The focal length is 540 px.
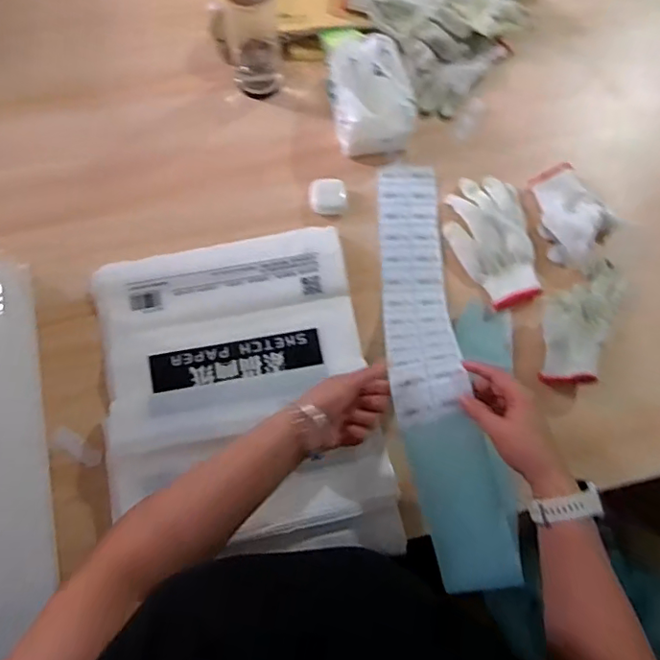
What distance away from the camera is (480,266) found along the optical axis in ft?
2.30

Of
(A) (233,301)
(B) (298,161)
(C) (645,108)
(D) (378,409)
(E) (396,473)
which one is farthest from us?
(C) (645,108)

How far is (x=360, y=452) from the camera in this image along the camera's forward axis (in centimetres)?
62.3

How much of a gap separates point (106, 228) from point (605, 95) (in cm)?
74.1

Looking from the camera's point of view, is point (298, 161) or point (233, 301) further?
point (298, 161)

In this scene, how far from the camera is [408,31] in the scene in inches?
30.31

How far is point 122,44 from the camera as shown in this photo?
2.558 feet

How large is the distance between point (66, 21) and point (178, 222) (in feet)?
1.20

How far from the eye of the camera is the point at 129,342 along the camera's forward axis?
0.64 metres

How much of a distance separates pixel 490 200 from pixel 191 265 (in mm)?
400

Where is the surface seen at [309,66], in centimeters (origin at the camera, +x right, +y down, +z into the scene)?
(-3.0, -38.9, 79.2)

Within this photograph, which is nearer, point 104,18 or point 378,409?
point 378,409

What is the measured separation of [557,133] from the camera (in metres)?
0.79

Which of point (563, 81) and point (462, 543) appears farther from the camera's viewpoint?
point (563, 81)

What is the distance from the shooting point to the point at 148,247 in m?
0.71

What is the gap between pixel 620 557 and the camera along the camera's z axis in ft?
3.48

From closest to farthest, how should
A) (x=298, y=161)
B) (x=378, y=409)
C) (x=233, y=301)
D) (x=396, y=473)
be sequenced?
(x=378, y=409)
(x=396, y=473)
(x=233, y=301)
(x=298, y=161)

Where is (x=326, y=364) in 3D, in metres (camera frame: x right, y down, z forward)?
(-0.004, 0.041, 0.647)

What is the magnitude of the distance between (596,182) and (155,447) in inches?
27.52

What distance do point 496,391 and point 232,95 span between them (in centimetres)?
55.3

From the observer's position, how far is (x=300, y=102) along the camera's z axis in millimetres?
783

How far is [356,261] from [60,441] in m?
0.42

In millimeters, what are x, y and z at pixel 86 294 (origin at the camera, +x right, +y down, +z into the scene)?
(-307, -45, 676)
